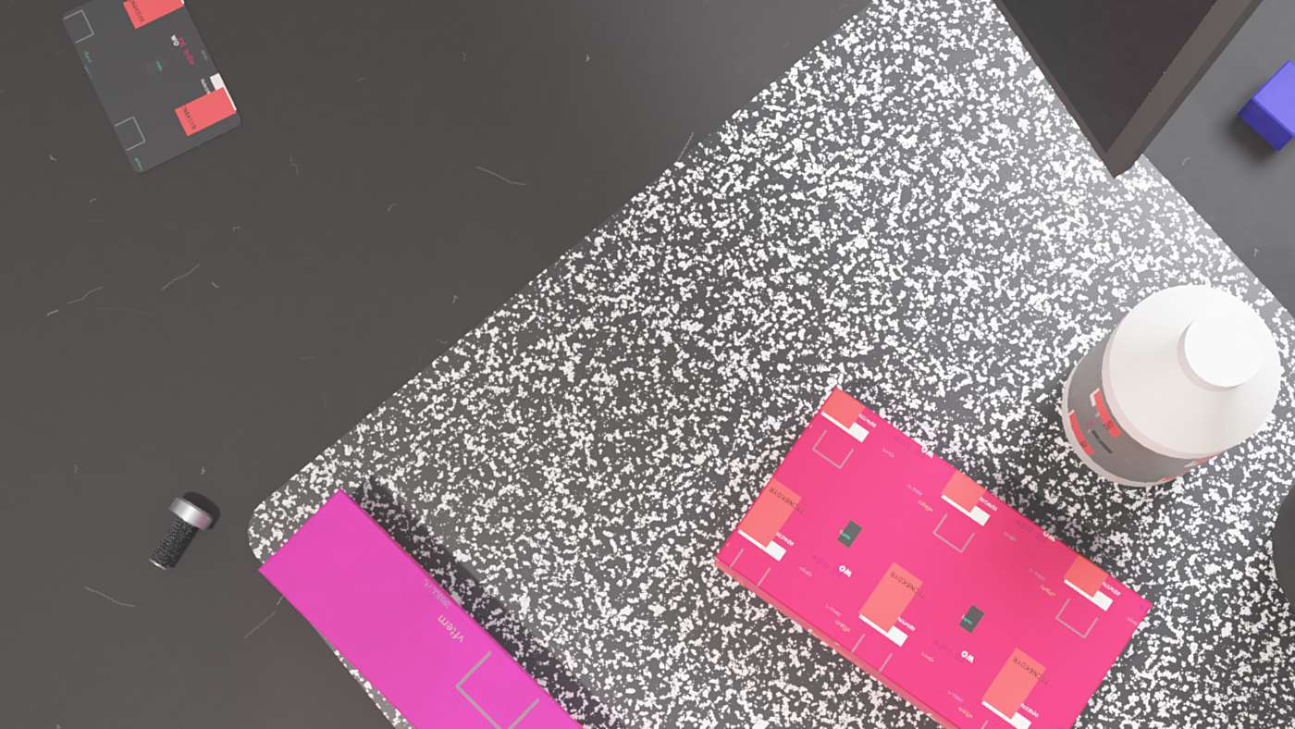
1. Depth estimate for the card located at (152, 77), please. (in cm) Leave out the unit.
99
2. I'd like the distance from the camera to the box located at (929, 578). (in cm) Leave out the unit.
91
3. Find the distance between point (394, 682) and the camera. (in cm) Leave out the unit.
91
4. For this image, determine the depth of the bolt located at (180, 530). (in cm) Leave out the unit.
94
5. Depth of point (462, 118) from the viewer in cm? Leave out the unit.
99
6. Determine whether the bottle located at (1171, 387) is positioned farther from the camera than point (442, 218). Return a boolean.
False
